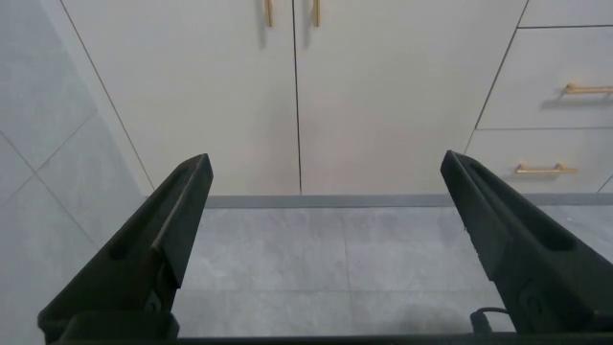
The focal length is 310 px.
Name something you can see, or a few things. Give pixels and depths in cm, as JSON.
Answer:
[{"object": "double cabinet doors", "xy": [286, 86], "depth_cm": 65.7}]

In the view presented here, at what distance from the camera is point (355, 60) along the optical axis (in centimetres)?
61.2

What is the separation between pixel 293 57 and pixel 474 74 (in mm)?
371

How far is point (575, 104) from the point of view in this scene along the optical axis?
2.240 ft

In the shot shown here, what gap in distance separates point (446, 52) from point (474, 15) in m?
0.073

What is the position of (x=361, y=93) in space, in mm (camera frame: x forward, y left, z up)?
(664, -120, 177)

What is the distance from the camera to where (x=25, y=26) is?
1.695 ft

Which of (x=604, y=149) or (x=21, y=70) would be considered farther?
(x=604, y=149)

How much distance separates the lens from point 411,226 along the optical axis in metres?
0.948

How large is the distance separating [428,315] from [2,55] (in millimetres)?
977

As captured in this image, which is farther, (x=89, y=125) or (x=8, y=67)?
(x=89, y=125)

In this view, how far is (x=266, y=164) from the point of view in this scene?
820mm

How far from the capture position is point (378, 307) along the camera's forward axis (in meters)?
0.769

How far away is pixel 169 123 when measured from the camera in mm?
727

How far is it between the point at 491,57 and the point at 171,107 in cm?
68.0

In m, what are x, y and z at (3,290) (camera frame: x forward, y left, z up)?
(0.498, 0.491, -0.186)

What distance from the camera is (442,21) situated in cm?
55.8

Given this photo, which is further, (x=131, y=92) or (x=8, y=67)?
(x=131, y=92)
